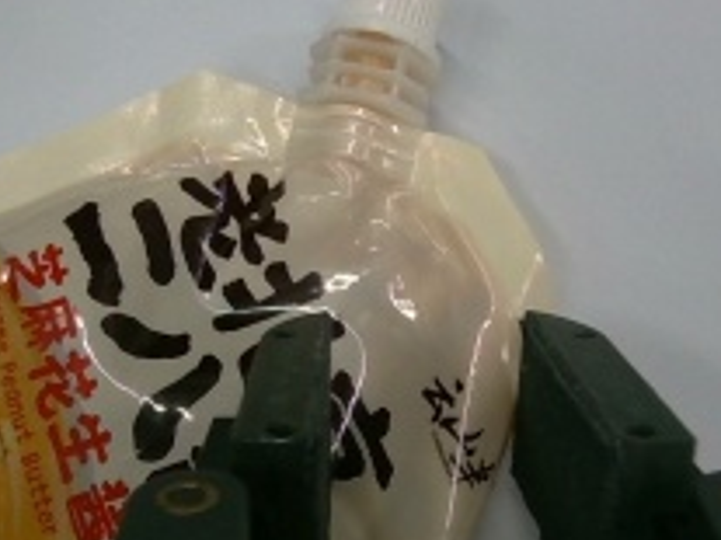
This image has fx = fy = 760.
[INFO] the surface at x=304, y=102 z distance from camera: 128 millimeters
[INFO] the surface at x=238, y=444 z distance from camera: 71 millimeters
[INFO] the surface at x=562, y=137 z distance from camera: 132 millimeters
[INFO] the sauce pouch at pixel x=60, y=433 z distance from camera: 103 millimeters
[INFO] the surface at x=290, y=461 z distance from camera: 71 millimeters
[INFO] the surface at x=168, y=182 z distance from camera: 125 millimeters
